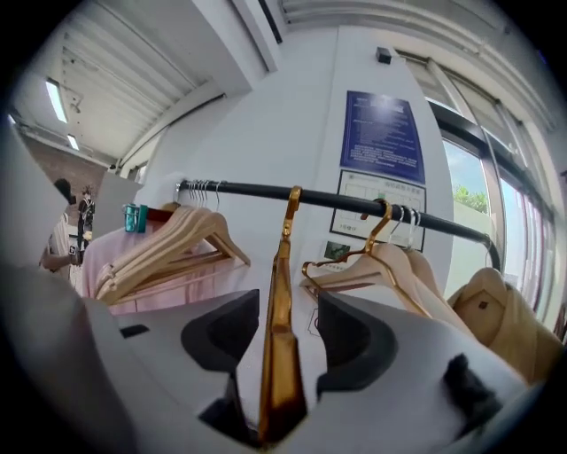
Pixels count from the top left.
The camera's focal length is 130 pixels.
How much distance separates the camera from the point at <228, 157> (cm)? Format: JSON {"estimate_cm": 61.4}
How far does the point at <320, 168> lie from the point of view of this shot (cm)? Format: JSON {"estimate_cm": 43.6}
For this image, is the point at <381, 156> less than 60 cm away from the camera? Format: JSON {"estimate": true}
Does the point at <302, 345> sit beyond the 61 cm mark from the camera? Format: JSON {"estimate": false}
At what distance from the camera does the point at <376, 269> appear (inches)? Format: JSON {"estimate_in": 7.0}
